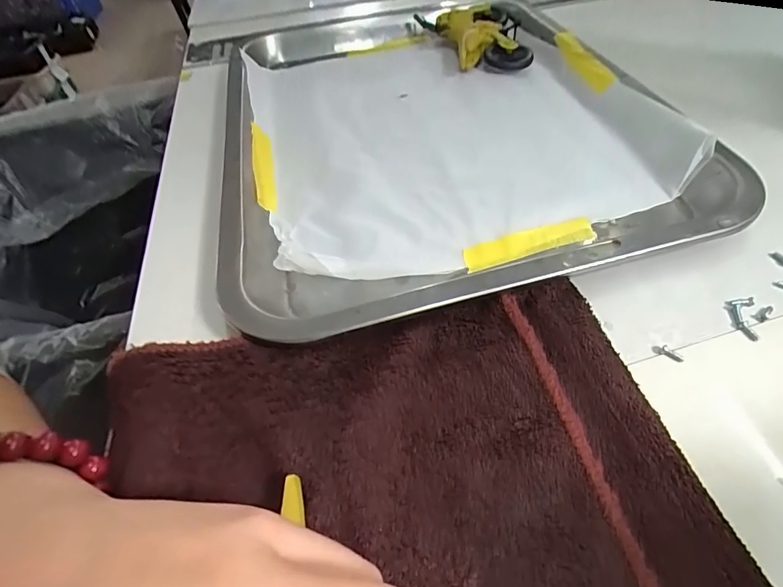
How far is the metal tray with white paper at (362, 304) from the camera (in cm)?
29.3
